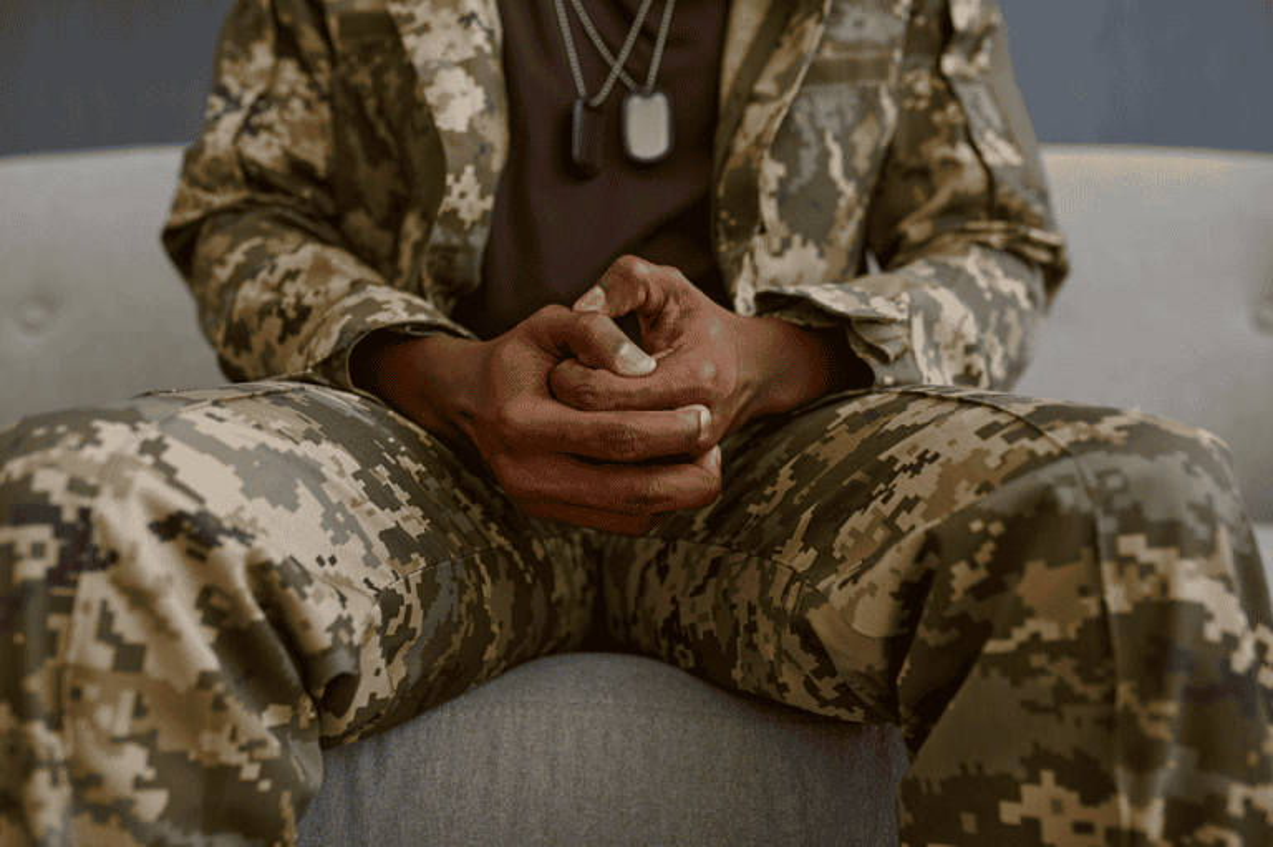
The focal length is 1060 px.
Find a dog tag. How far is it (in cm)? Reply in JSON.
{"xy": [587, 140], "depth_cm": 66.4}
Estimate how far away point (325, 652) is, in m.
0.402
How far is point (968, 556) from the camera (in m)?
0.391
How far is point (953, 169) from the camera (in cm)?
68.0
